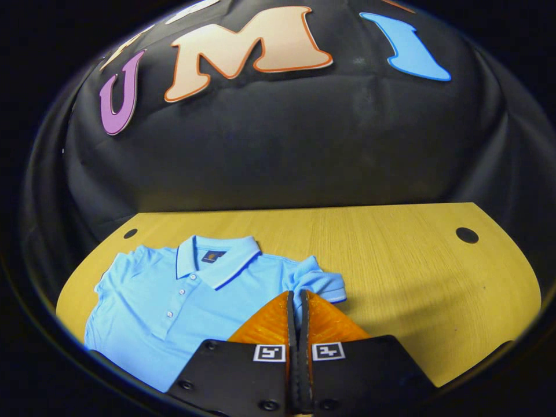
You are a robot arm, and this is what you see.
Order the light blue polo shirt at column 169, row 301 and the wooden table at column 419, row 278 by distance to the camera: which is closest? wooden table
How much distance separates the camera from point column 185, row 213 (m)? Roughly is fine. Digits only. 0.50
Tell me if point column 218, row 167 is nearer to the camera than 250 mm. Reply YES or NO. NO
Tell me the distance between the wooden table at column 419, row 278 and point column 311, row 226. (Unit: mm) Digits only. 222
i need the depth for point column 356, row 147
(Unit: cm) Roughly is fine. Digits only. 31
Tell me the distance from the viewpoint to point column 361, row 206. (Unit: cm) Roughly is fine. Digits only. 39
